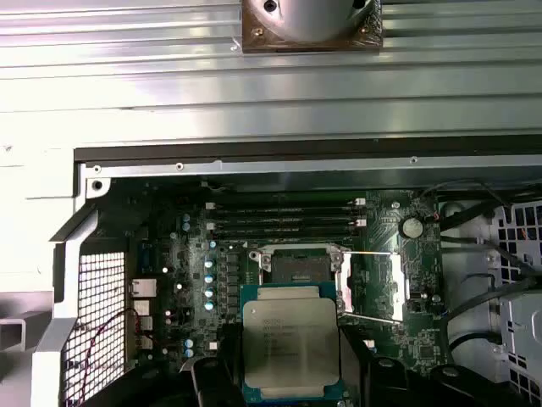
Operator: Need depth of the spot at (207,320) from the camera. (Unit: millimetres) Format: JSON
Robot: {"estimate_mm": 335}
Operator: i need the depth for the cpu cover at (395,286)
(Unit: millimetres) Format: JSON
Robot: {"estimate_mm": 292}
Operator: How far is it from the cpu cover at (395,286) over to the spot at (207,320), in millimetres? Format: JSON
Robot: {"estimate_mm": 184}
